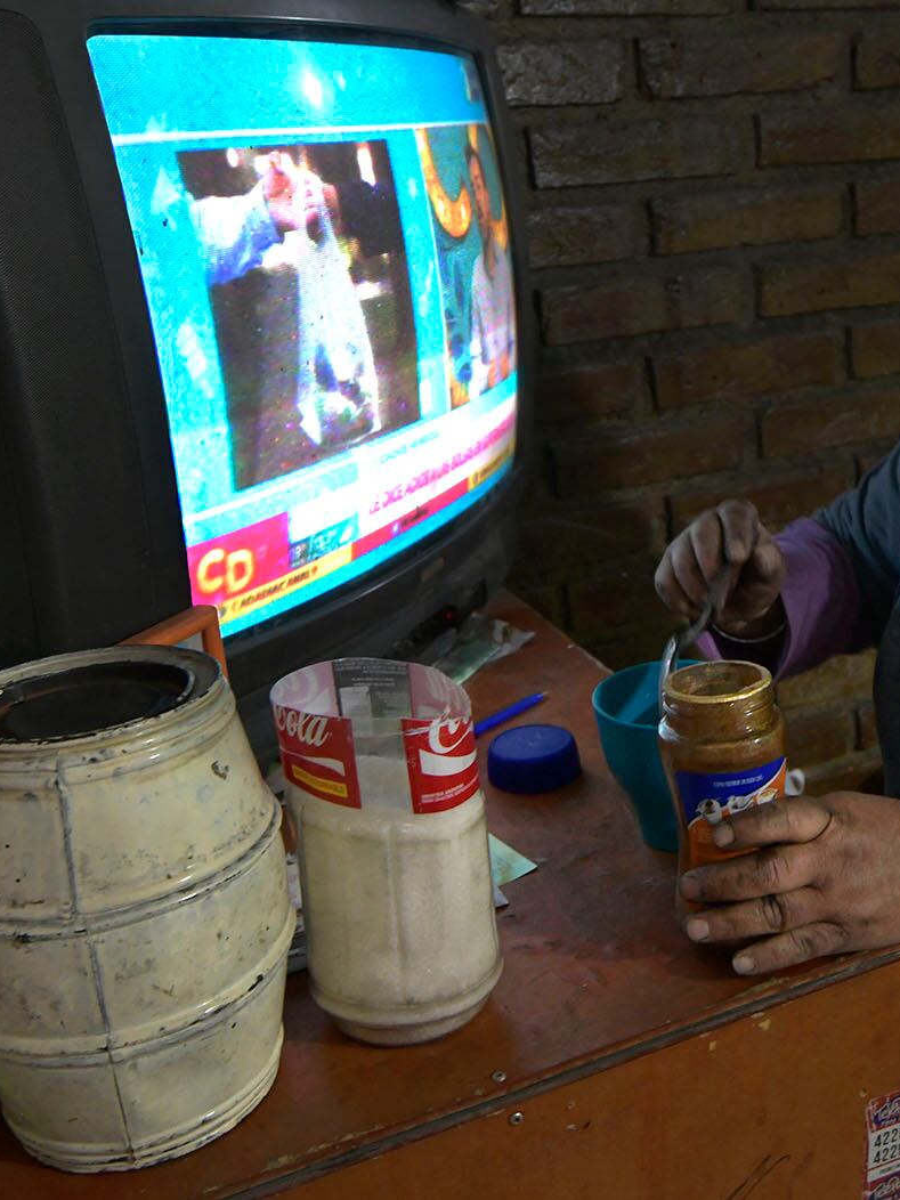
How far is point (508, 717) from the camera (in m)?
1.122
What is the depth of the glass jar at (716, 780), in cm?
74.7
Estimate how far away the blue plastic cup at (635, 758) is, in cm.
88.4
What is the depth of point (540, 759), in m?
0.981
